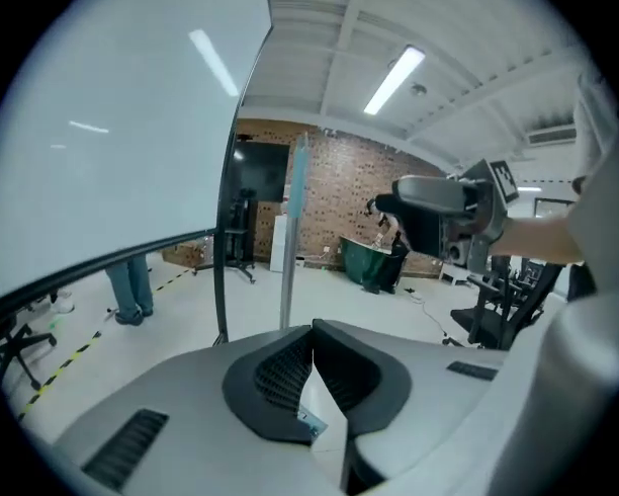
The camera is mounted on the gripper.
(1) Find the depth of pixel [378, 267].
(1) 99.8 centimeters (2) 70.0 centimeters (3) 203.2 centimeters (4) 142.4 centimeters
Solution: (3)
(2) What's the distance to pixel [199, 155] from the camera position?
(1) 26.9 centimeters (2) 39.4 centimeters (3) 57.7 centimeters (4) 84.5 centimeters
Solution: (1)
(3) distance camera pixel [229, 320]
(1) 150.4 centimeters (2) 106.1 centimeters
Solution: (2)
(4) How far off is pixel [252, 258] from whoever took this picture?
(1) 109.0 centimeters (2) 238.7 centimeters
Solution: (2)
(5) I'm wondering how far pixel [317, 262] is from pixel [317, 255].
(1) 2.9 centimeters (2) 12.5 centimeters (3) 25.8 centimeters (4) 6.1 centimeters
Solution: (2)
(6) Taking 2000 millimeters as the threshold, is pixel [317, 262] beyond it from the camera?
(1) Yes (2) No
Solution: (1)
